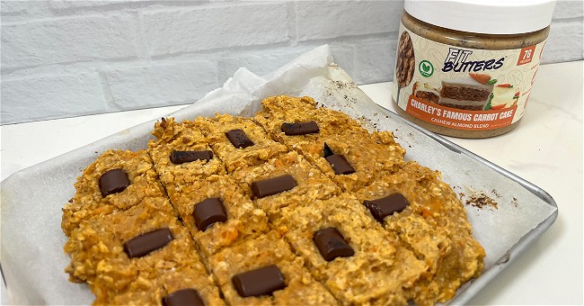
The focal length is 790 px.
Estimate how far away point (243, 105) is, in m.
0.525
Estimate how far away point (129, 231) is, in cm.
40.7
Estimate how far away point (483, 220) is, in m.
0.435
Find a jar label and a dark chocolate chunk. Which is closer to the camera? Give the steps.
Jar label: pixel (463, 82), depth ≈ 48.8 cm
Dark chocolate chunk: pixel (259, 281), depth ≈ 38.2 cm
Depths: 38.2 < 48.8
Answer: dark chocolate chunk
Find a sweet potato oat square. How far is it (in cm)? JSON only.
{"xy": [293, 195], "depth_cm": 43.0}
